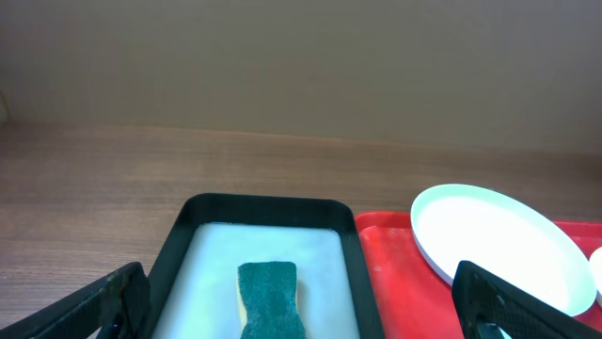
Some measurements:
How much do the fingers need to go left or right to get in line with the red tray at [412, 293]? right by 10.9 cm
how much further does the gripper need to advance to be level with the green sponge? 12.5 cm
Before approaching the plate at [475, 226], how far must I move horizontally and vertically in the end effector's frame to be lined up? right by 21.9 cm and down by 15.9 cm
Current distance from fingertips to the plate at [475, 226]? 36.3 cm
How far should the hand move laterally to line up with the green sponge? left by 2.9 cm
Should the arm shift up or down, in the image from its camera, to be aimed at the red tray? down
